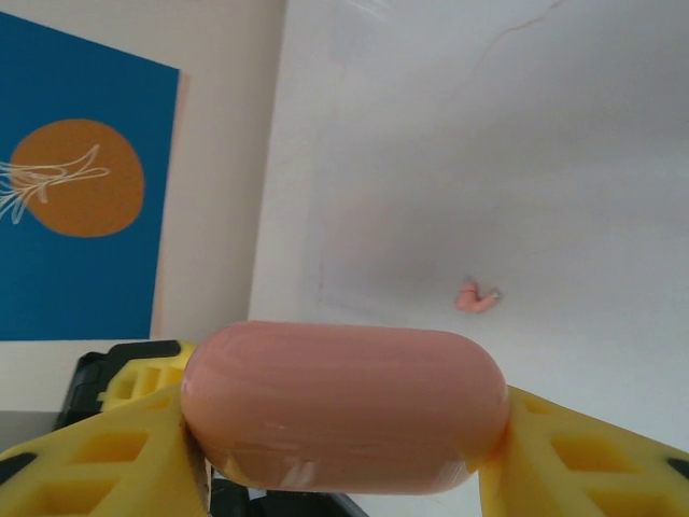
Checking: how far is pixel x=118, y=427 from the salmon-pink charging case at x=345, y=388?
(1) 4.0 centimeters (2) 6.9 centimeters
(1) 4.0 centimeters
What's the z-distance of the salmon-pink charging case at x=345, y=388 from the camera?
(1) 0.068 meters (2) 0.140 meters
(1) 0.068 meters
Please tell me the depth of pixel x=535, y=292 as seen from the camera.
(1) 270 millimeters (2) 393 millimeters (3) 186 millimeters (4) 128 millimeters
(1) 270 millimeters
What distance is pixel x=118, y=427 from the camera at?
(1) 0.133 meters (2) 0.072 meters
(2) 0.072 meters
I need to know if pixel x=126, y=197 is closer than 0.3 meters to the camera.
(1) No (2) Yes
(1) No
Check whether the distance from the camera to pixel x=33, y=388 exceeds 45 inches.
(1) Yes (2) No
(2) No
